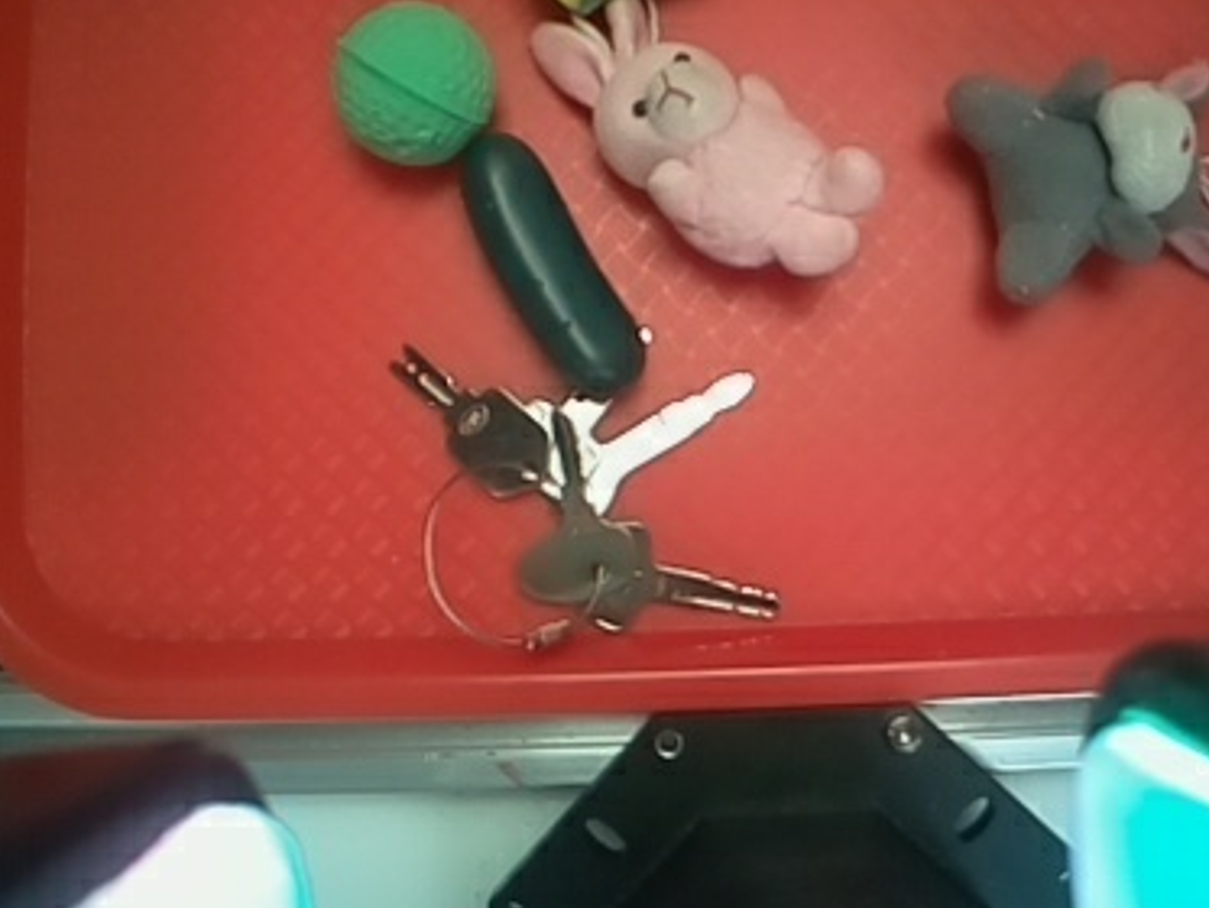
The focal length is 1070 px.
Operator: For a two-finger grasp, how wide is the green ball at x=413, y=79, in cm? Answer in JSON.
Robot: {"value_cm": 4.0}
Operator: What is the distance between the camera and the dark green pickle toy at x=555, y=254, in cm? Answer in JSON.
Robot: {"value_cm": 27.4}
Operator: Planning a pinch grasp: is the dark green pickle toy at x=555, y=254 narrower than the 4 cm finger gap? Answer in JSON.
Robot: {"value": true}
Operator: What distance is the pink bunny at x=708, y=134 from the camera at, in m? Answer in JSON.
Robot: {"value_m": 0.263}
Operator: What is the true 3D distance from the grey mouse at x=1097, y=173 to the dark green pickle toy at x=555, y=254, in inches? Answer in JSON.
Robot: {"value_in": 5.6}
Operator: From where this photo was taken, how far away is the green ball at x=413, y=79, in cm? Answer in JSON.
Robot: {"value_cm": 26.7}
